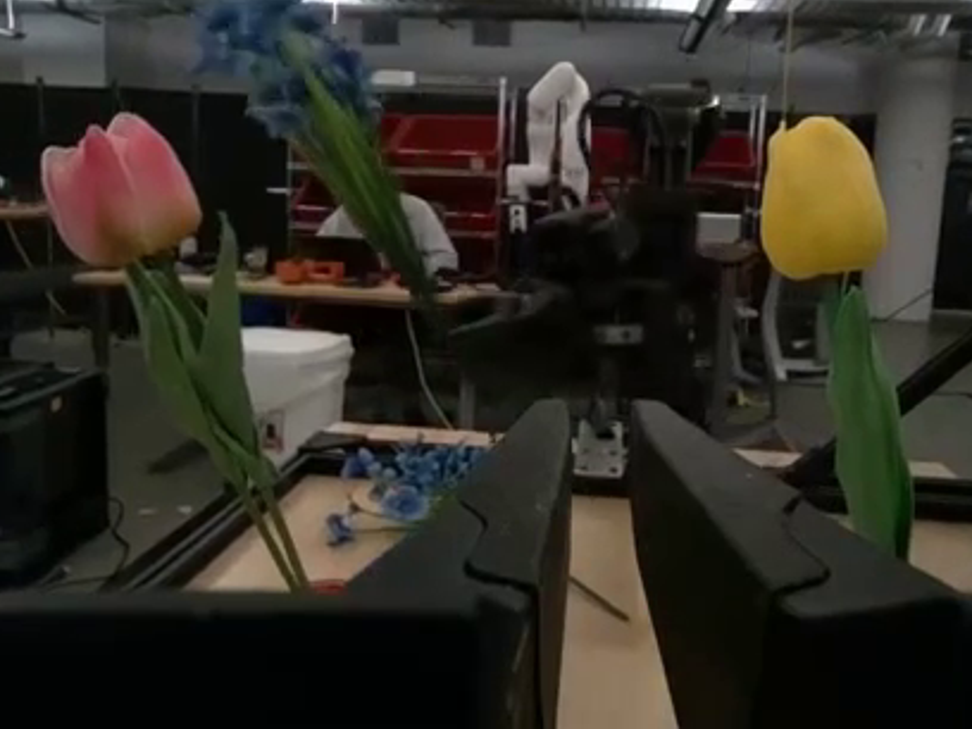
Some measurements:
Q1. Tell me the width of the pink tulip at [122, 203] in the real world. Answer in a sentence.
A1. I'd put it at 5.0 cm.

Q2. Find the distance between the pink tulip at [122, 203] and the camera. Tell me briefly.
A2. Looks like 26.1 cm.

